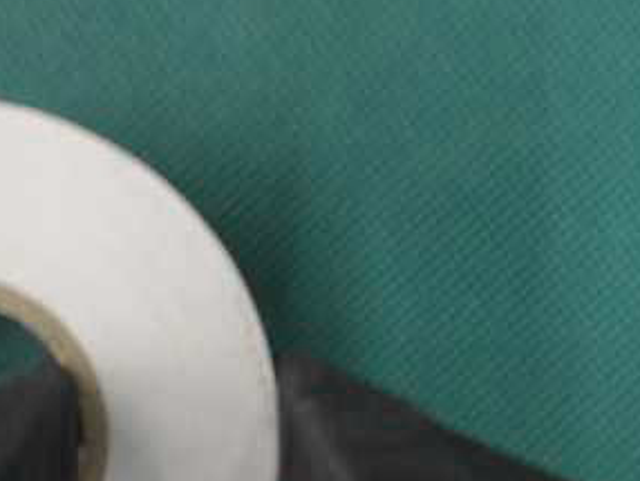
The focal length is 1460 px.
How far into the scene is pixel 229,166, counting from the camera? 18.6 cm
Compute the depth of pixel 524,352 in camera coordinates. 18.8 cm
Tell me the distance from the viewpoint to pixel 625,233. 19.1 cm
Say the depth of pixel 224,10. 18.7 cm
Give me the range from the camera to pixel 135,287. 14.6 cm
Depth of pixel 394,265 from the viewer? 18.7 cm
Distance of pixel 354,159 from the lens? 18.8 cm
